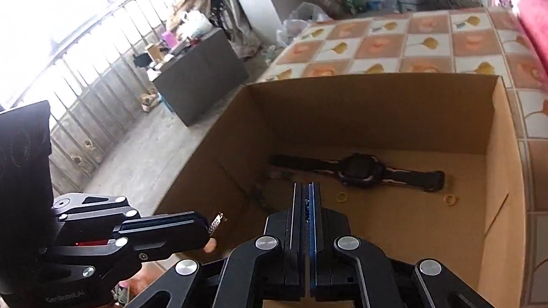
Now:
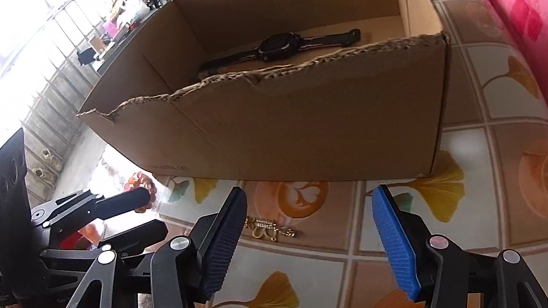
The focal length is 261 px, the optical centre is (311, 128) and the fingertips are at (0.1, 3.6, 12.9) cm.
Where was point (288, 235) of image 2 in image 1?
out of view
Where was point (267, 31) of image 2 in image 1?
[346, 139]
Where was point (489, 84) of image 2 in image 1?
[541, 265]
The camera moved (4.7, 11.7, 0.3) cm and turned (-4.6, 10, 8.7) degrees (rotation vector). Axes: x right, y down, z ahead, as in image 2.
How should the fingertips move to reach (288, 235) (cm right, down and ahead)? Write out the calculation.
Same point in image 1: out of view, so can't triangulate
Estimated depth ≈ 16.7 cm
Right of the camera ≈ -1.6 cm
Down from the camera ≈ 7.3 cm
From the fingertips = (right, down, depth) − fingertips = (-1.6, 7.3, 16.7) − (0.1, 3.6, 12.9) = (-1.7, 3.7, 3.8) cm
If I closed now, would that point be between the fingertips? no
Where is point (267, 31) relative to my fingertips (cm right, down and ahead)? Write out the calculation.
Same point in image 1: (346, 139)
Lens distortion: too large to triangulate
Estimated depth ≈ 32.5 cm
Right of the camera ≈ -5.9 cm
Down from the camera ≈ -12.9 cm
From the fingertips = (right, down, depth) − fingertips = (-5.9, -12.9, 32.5) − (0.1, 3.6, 12.9) = (-6.0, -16.5, 19.6) cm
If I closed now, would that point be between the fingertips? no
